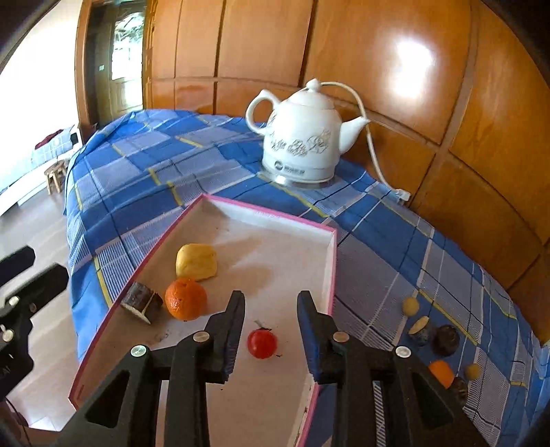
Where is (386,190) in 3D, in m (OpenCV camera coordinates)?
(0.271, -0.116, 0.431)

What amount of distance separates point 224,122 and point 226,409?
0.74m

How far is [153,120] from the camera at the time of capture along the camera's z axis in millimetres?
605

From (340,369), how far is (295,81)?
607 millimetres

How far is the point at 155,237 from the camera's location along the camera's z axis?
251 mm

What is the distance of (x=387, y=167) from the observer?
0.41m

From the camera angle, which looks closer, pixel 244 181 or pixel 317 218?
pixel 317 218

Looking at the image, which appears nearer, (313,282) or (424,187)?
(313,282)

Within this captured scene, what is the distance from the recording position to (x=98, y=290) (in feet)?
0.59

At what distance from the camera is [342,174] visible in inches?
17.57

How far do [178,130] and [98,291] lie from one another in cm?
55.8

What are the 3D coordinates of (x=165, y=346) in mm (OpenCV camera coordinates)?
(-96, 97, 159)

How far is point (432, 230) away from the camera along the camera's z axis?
1.165 ft

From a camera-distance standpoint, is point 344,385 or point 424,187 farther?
point 424,187

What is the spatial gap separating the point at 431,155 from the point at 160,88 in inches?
52.11

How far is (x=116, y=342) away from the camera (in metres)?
0.15

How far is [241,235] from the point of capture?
26.7 centimetres
